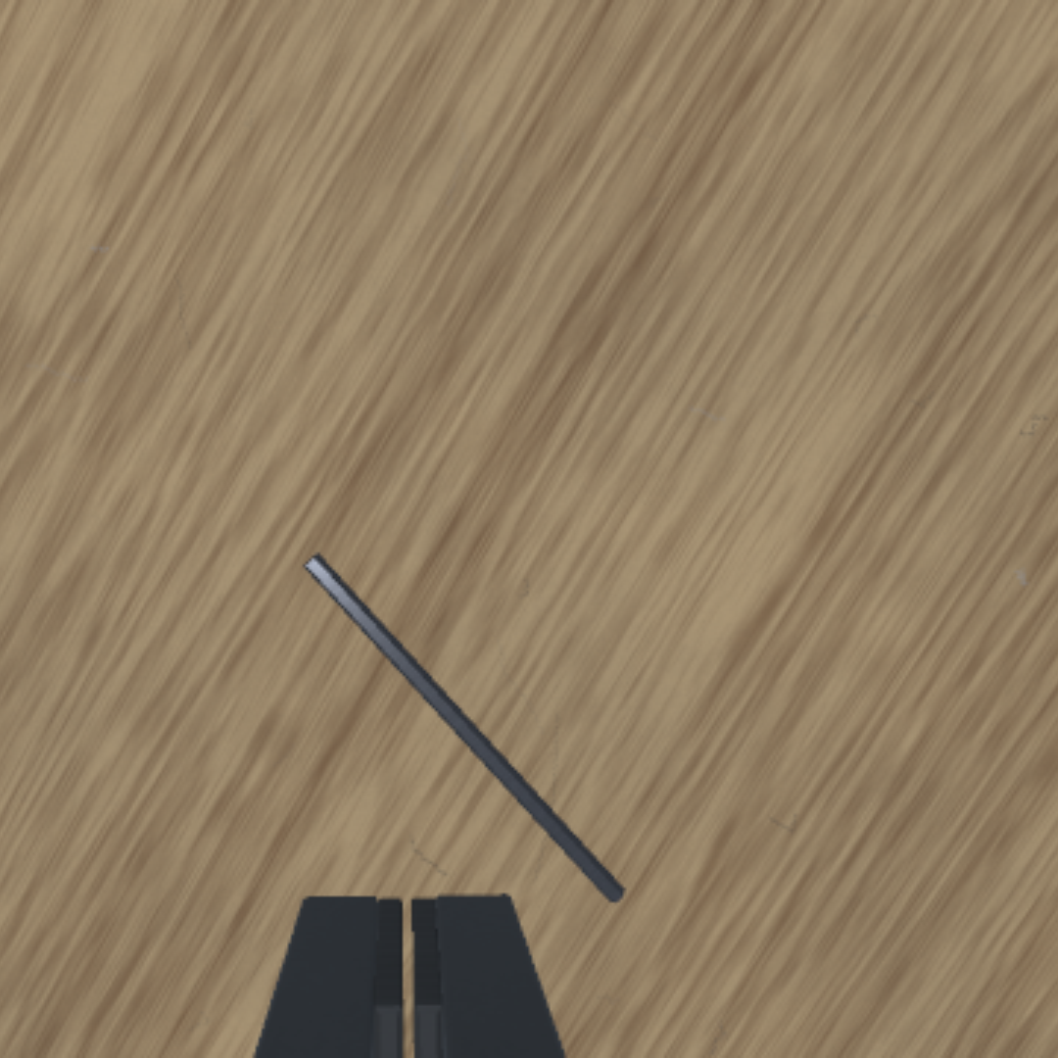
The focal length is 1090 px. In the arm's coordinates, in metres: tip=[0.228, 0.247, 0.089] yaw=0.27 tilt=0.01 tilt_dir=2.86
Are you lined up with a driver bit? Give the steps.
Driver bit: pixel (462, 727)
Spot straight below the gripper: (407, 774)
Gap right in the picture: about 0.009 m
Gap up in the picture: about 0.009 m
Picture right, in the arm's axes = (cos(yaw), sin(yaw)) = (cos(0.27), sin(0.27)) = (0.964, 0.267)
Picture up, in the arm's axes = (-sin(yaw), cos(yaw)) = (-0.267, 0.964)
Move = gap right * picture right + gap up * picture up = 0.009 * (0.964, 0.267) + 0.009 * (-0.267, 0.964) = (0.006, 0.011) m
New position = tip + move = (0.228, 0.247) + (0.006, 0.011) = (0.234, 0.258) m
Length of the move = sqrt(0.006^2 + 0.011^2) = 0.013 m
Lined up (within 0.02 m)? 0.013 < 0.02, so yes
